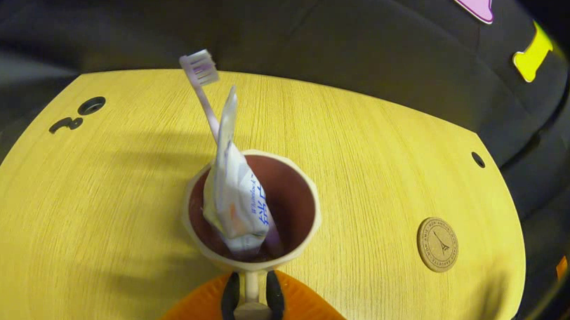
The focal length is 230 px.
Is the surface at column 288, row 102 farther from the camera than the surface at column 64, row 171? True or false? -> True
What's the front-to-back distance from the surface at column 162, row 182 to the surface at column 213, row 107, relative to the camera? -> 0.101 metres
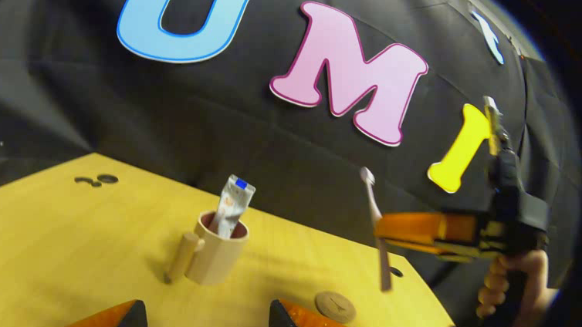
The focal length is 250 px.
Is the surface at column 395, row 201 farther from the camera than the surface at column 404, row 78? True or false? -> True
What's the front-to-back distance from the surface at column 93, row 309 to the surface at column 342, row 126, relative to the camera? -> 0.414 metres
